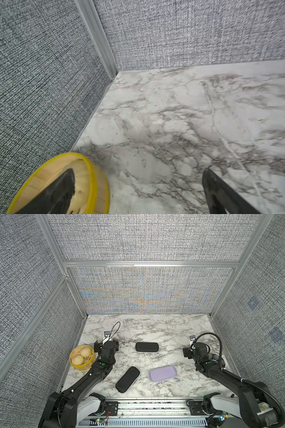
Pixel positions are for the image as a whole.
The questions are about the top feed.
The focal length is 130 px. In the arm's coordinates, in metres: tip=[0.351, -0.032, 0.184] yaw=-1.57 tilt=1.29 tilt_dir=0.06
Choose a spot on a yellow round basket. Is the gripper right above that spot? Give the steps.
Yellow round basket: at (93, 175)
Where the gripper would land: (157, 213)
Offset right in the image ≈ -0.094 m
Offset up in the image ≈ 0.040 m
Image right, in the arm's axes = (cos(yaw), sin(yaw)) = (cos(-1.57), sin(-1.57)) = (0.001, -1.000)
Image up, in the arm's axes = (-sin(yaw), cos(yaw)) = (1.000, 0.001)
Move = offset right × image right + offset up × image up = -0.094 × (0.001, -1.000) + 0.040 × (1.000, 0.001) = (0.040, 0.094) m
New position = tip + move = (0.351, -0.032) + (0.040, 0.094) = (0.391, 0.062) m
Length of the move = √(0.040² + 0.094²) = 0.102 m
Lined up (within 0.02 m)? 0.102 ≥ 0.02, so no
